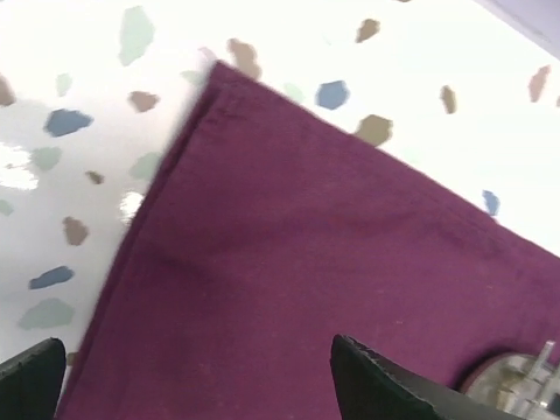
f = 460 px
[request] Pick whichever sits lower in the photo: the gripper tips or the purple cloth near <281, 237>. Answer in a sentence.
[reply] In the photo, the gripper tips appear lower than the purple cloth near <281, 237>.
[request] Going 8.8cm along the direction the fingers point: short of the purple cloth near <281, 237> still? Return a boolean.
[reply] False
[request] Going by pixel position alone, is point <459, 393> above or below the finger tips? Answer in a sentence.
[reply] Point <459, 393> appears below the finger tips in the image.
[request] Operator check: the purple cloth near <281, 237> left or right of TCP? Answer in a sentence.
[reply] From the hand's current position, the purple cloth near <281, 237> is to the right.
